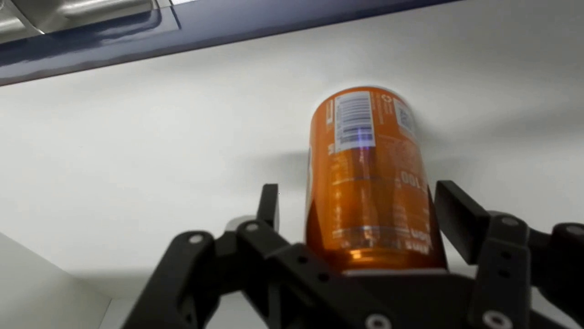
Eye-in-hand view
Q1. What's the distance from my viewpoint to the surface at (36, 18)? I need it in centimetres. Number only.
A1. 92.6

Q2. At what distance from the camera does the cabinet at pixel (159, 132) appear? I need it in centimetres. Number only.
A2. 20.9

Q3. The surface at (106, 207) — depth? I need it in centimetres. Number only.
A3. 27.9

